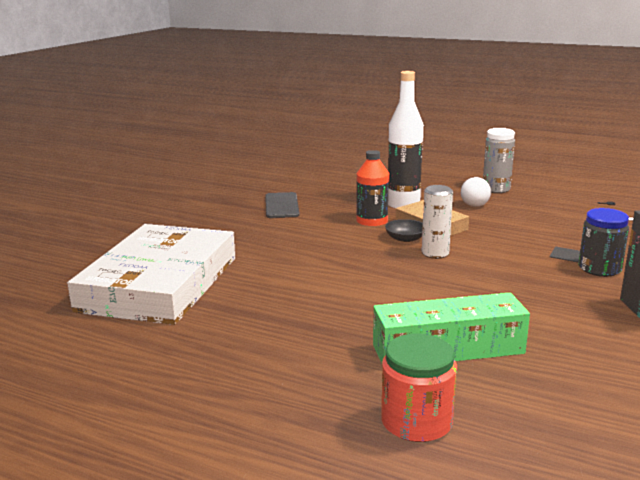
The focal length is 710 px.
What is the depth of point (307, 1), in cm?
476.6
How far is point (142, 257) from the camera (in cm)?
125.6
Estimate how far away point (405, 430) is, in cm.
86.1
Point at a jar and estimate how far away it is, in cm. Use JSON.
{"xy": [418, 387], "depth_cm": 83.3}
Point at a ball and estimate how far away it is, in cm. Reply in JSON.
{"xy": [475, 192], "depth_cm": 159.4}
